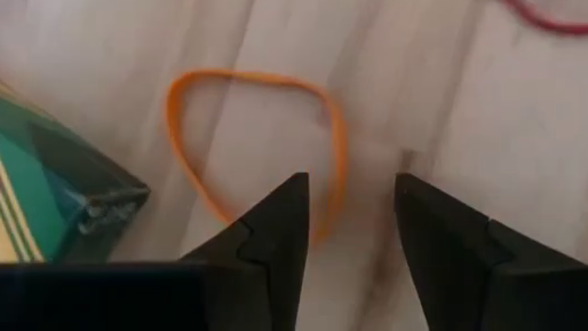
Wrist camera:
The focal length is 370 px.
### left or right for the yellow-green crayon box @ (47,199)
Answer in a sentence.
With the gripper as reference, the yellow-green crayon box @ (47,199) sits to the left.

